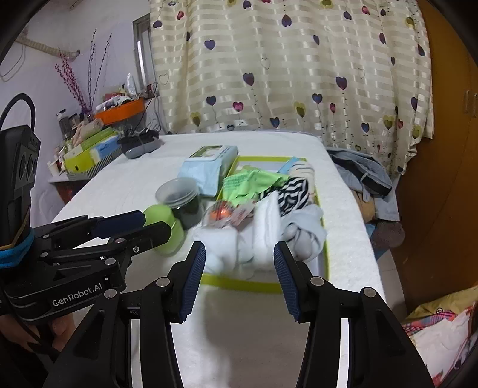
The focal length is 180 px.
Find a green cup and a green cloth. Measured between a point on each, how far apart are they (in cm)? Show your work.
Green cup: at (156, 213), depth ≈ 22.9 cm
Green cloth: at (243, 186), depth ≈ 26.7 cm
Difference in the image plane ≈ 12.2 cm
Depth difference = 26.7 - 22.9 = 3.8 cm
Straight-line distance = √(difference in the image plane² + depth difference²) = √(12.2² + 3.8²) = 12.8 cm
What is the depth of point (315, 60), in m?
0.53
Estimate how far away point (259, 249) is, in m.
0.21
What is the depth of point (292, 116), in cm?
73.9
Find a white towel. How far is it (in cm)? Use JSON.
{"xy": [266, 221], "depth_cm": 22.5}
